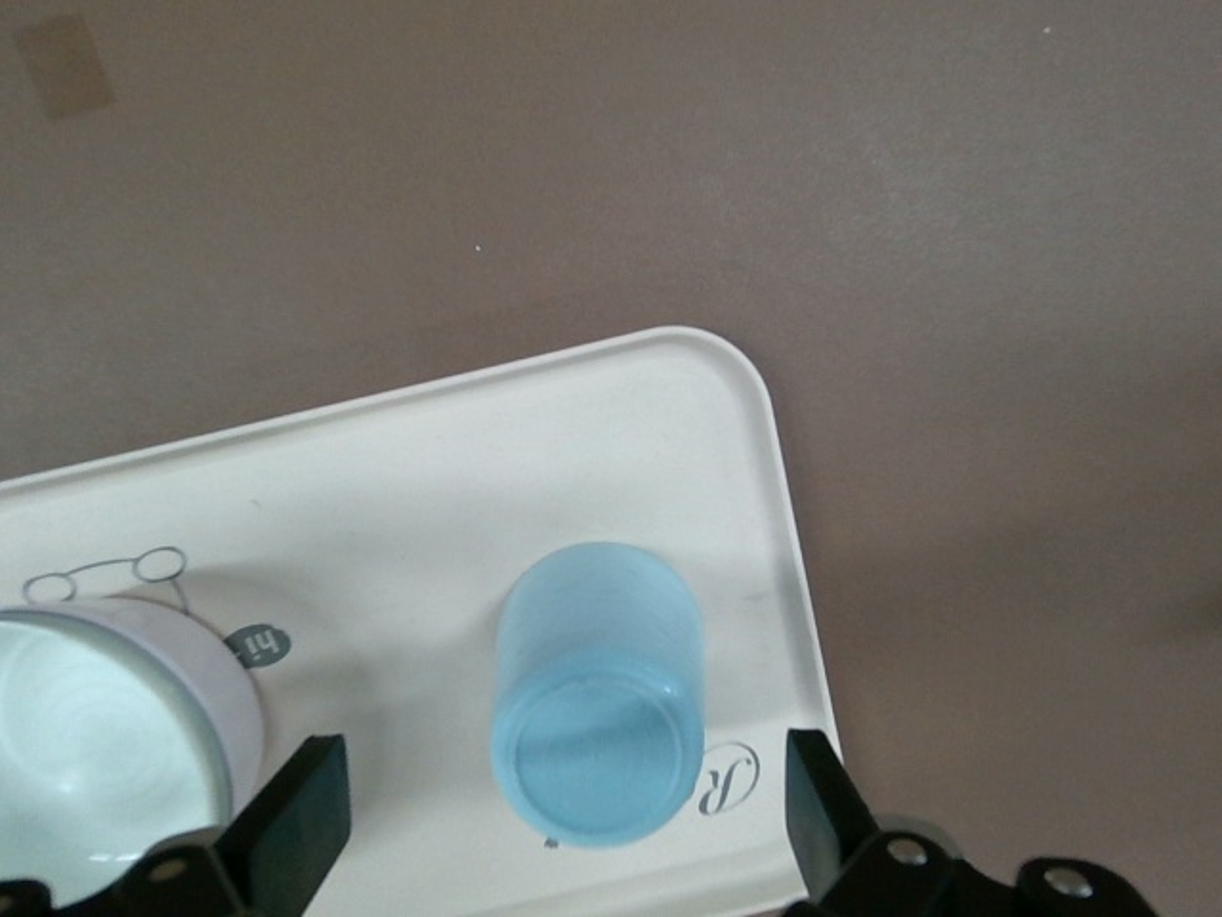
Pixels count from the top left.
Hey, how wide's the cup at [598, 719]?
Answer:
Approximately 0.056 m
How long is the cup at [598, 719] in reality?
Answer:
Approximately 0.098 m
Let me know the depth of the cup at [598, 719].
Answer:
Approximately 0.189 m
